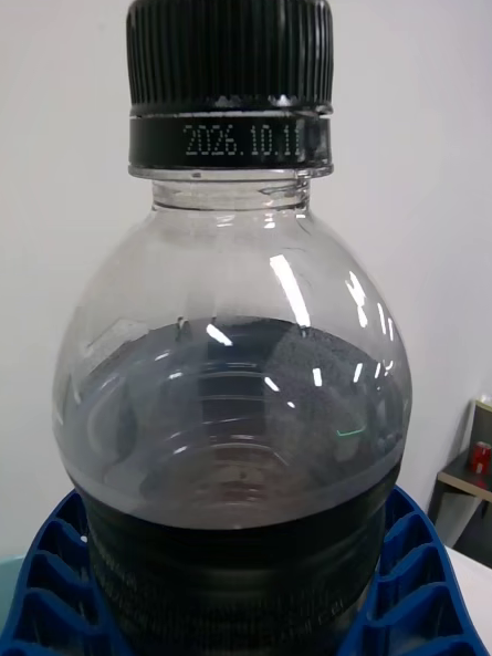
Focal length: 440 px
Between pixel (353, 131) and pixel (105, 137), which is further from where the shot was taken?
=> That's pixel (353, 131).
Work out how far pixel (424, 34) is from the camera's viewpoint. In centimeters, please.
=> It's about 55.7 centimeters away.
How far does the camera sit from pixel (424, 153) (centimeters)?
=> Looks like 65.6 centimeters.
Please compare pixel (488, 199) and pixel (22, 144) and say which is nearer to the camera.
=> Pixel (22, 144) is closer.
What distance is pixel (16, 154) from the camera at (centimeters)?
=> The camera is 24.3 centimeters from pixel (16, 154).
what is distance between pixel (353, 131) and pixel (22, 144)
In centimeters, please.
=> Close to 38.2 centimeters.
